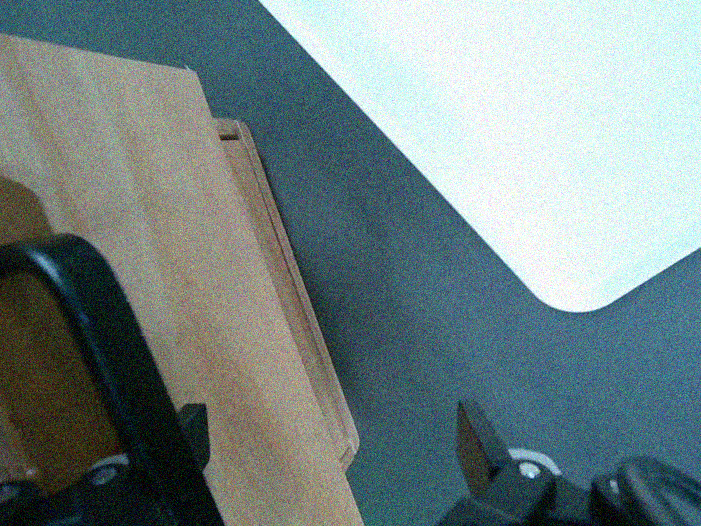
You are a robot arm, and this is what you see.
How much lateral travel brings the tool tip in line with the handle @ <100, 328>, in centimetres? left: 4.6 centimetres
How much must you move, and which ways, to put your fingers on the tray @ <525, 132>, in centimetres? right: 12.5 centimetres / up: 12.5 centimetres / forward: 15.0 centimetres
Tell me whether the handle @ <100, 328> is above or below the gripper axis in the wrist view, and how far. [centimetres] up: 4.7 centimetres
